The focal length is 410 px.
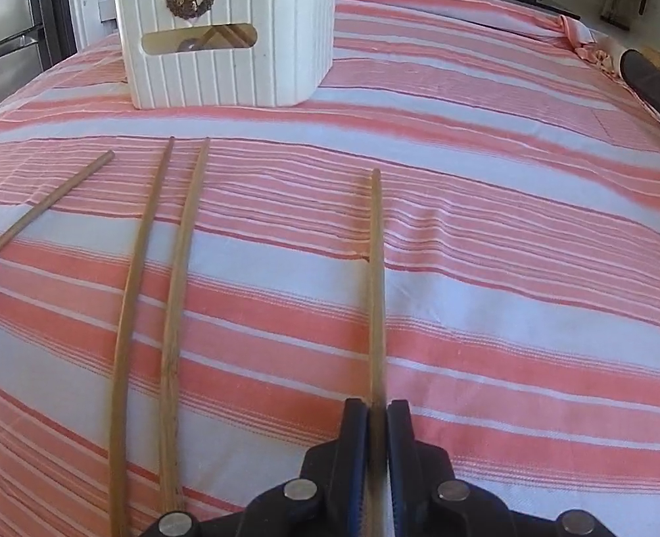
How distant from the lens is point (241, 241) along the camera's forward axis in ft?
0.596

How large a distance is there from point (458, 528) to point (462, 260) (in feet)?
0.417

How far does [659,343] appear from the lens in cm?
13.8

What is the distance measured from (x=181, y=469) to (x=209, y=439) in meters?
0.014

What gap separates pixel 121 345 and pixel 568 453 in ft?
0.554

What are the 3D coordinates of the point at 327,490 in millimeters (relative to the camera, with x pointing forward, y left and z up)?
(74, 1, -45)

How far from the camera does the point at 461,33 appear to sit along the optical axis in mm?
479

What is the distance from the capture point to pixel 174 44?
0.250 m

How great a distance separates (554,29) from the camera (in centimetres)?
49.2

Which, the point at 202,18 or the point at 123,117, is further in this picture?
the point at 123,117

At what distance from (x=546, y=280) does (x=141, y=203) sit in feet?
0.687

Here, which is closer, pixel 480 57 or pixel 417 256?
pixel 417 256

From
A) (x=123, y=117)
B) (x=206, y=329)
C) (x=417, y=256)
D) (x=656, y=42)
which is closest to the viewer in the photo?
(x=206, y=329)

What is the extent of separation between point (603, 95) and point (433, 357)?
0.420m

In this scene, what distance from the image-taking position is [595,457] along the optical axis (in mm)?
108

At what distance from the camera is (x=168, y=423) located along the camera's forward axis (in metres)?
0.120

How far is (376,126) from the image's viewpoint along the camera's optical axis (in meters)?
0.257

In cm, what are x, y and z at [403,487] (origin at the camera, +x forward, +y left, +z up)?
(7.5, -1.5, -4.6)

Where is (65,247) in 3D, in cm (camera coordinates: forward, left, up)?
(18.2, 14.1, 1.4)

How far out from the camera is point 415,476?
78mm

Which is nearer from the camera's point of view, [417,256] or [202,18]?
[417,256]

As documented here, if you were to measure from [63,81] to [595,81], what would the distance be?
0.673 metres

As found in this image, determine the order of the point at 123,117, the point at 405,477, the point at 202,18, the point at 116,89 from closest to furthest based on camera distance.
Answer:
the point at 405,477, the point at 202,18, the point at 123,117, the point at 116,89
